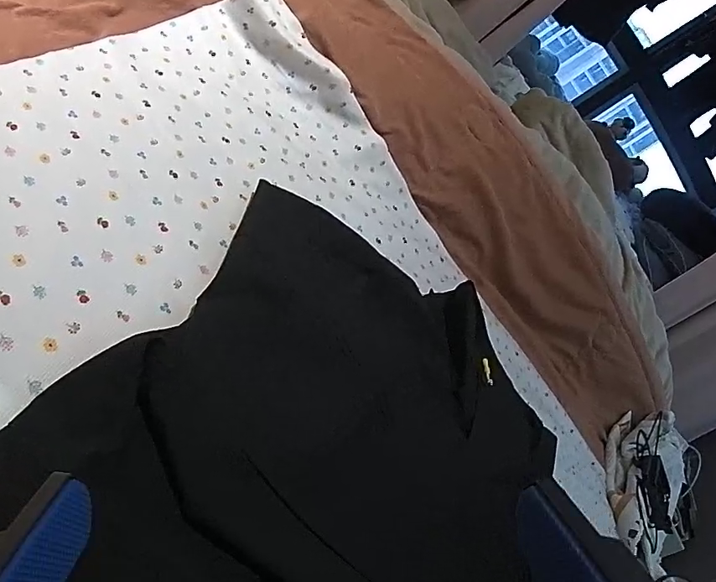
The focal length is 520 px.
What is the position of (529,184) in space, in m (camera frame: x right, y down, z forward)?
(0.246, -0.152, 0.695)

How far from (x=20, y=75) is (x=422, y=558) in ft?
1.39

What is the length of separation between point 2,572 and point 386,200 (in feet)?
1.83

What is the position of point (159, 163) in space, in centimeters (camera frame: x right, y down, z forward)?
(-13.8, -9.3, 33.8)

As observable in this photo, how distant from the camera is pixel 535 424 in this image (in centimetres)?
56.6

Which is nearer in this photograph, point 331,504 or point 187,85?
point 331,504

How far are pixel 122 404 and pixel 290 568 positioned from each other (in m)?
0.12

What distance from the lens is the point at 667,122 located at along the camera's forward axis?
1.98m

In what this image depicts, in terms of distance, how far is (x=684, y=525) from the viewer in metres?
1.40

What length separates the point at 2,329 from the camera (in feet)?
0.61

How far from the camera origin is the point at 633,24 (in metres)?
1.83

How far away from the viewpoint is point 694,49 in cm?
167.5

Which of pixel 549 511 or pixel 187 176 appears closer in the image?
pixel 549 511

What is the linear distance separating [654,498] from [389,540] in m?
0.71

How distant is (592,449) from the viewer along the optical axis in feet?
2.50

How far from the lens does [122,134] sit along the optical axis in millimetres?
321

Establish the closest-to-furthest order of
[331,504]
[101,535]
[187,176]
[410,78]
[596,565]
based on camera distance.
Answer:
[596,565] → [101,535] → [331,504] → [187,176] → [410,78]

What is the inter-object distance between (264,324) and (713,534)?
194.1 centimetres

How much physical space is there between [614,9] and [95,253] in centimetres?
182.3

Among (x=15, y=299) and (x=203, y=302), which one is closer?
(x=15, y=299)

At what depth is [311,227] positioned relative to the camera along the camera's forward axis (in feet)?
1.35

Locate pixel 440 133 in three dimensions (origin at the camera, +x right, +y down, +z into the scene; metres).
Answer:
(0.109, -0.202, 0.636)

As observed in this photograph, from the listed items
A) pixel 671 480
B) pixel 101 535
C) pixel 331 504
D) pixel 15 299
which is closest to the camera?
pixel 101 535
